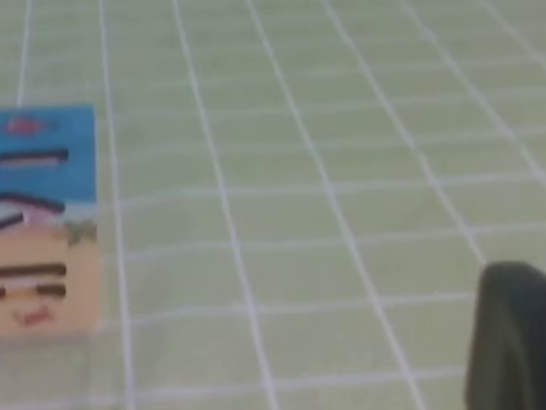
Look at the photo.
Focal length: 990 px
### How far back from the lens is the spot at pixel (99, 192)? A rough figure will do. Reply in plain English.
That's 18in.

### How far back from the lens is the spot at pixel (197, 307)? A rough figure will do. Reply in plain English.
That's 15in.

### How far back from the lens is the spot at pixel (100, 146)? A rough figure will do. Reply in plain English.
That's 19in.

### How far back from the lens is the spot at pixel (228, 109)? A rough figure will do. Reply in plain English.
That's 21in.

### How far back from the lens is the spot at pixel (446, 304)? A rough figure will do. Reply in plain English.
That's 16in.

